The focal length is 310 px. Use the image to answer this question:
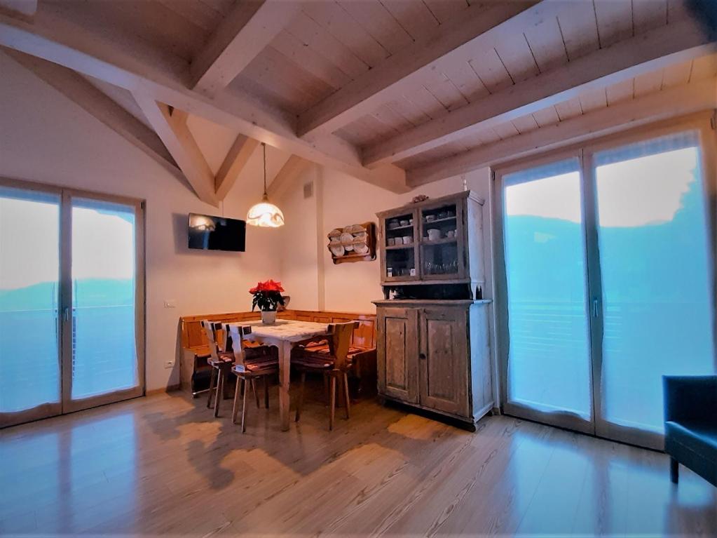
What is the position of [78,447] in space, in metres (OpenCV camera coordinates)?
(-2.30, 1.47, 2.57)

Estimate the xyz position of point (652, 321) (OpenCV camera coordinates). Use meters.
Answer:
(2.25, 0.40, 2.37)

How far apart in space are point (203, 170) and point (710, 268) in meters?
5.06

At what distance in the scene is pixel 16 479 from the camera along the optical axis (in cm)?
212

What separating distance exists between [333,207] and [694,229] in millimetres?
3750

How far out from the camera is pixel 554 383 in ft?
9.12

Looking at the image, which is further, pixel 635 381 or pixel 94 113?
pixel 94 113

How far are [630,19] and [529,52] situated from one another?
1.52 feet

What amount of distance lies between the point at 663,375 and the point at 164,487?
11.0ft

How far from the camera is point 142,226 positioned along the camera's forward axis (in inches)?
154

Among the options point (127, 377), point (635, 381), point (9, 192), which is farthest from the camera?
point (127, 377)

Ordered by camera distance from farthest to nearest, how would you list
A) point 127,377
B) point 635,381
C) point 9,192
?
1. point 127,377
2. point 9,192
3. point 635,381

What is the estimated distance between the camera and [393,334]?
3242 millimetres

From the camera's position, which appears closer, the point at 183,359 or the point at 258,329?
the point at 258,329

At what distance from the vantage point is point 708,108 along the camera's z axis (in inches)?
86.0

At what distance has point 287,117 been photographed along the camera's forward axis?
2.44m

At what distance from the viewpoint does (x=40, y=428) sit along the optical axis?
294cm

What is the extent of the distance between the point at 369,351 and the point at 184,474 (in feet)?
6.96

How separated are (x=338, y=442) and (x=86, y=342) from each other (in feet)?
10.0

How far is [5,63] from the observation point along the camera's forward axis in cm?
310

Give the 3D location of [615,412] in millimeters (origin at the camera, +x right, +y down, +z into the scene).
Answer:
(2059, 1153, 2497)

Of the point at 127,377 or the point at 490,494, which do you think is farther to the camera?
the point at 127,377

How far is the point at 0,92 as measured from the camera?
10.0 feet
